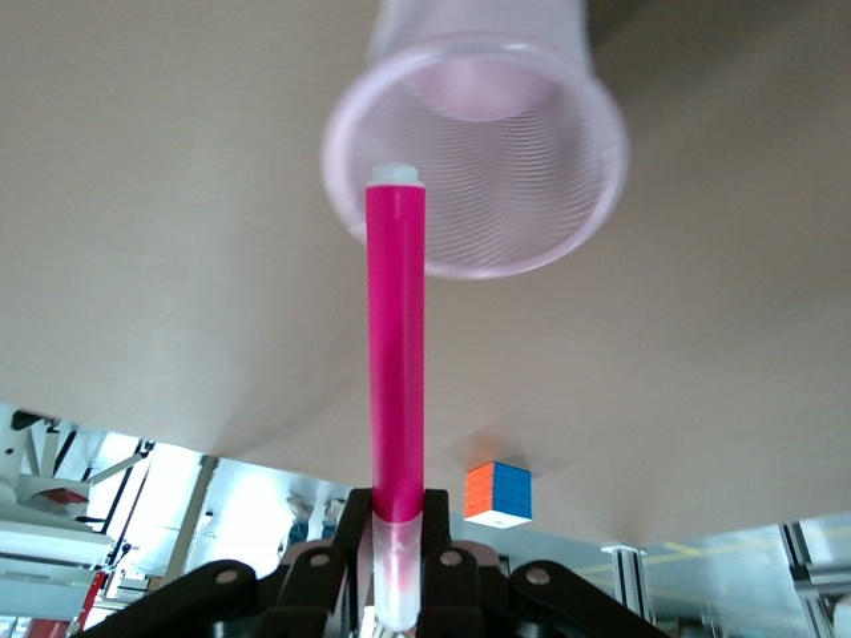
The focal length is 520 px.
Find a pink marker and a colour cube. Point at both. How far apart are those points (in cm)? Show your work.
Pink marker: at (396, 344), depth ≈ 13.0 cm
Colour cube: at (500, 489), depth ≈ 60.9 cm
Offset in the image plane ≈ 21.2 cm
Depth offset = 60.9 - 13.0 = 47.9 cm
Straight-line distance = sqrt(offset in the image plane^2 + depth offset^2) = sqrt(21.2^2 + 47.9^2) = 52.4 cm
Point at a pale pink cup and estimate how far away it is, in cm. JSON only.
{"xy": [532, 201], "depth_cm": 20.2}
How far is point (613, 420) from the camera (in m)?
0.512
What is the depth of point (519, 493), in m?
0.625
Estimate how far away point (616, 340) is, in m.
0.394
